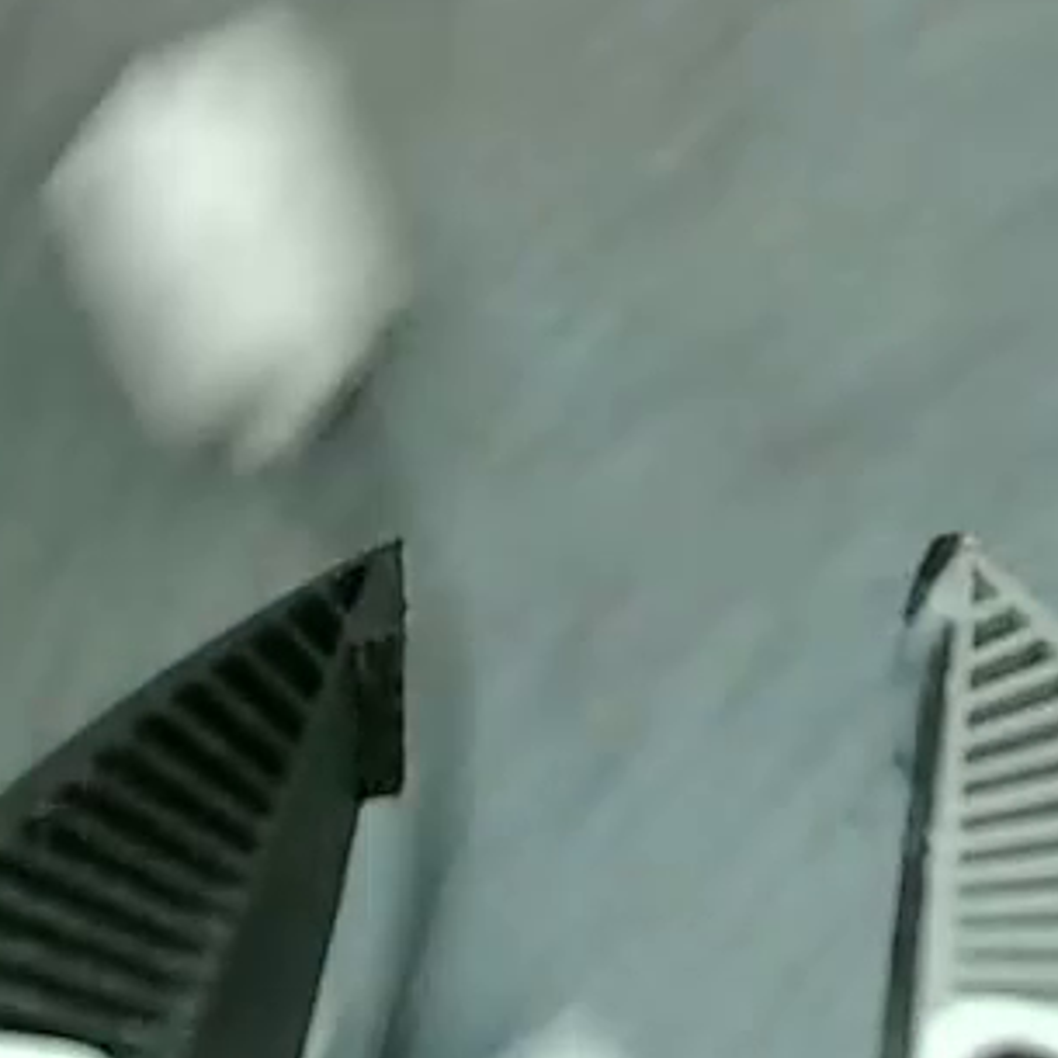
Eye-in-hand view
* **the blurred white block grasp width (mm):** 52
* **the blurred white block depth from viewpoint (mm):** 221
